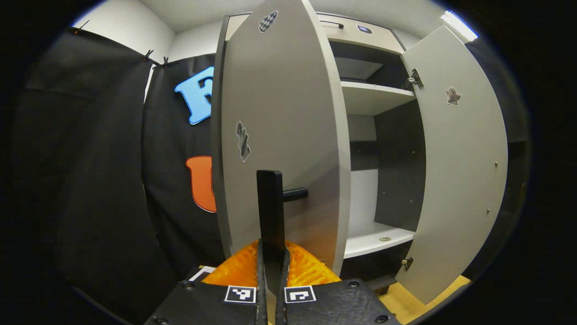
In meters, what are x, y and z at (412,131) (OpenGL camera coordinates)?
(0.335, 0.092, -0.375)

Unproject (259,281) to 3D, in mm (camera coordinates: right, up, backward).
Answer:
(-15, -81, -81)

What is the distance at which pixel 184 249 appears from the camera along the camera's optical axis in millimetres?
682

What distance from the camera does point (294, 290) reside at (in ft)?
0.227

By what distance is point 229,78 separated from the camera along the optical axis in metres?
0.264

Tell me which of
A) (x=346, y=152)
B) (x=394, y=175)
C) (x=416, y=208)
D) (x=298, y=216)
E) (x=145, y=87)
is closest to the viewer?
(x=346, y=152)

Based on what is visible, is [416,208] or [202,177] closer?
[416,208]

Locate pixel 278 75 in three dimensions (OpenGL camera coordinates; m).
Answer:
(-0.009, 0.108, -0.168)

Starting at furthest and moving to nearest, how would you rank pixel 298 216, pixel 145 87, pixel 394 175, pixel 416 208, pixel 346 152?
pixel 145 87
pixel 394 175
pixel 416 208
pixel 298 216
pixel 346 152

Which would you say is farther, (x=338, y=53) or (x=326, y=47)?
(x=338, y=53)

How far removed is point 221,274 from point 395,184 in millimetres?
541

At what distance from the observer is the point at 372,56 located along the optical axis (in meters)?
0.366

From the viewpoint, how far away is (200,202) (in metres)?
0.702

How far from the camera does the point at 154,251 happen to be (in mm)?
582

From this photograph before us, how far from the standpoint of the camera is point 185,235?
27.01 inches

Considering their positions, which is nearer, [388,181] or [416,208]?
[416,208]

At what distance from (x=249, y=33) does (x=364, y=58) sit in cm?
34.6

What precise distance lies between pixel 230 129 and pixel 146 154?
2.403 ft

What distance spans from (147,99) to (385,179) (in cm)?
118.9

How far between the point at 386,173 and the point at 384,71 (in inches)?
15.11

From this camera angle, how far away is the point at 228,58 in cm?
27.2

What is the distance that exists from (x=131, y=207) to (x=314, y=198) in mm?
863

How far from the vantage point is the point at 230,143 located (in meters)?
0.258
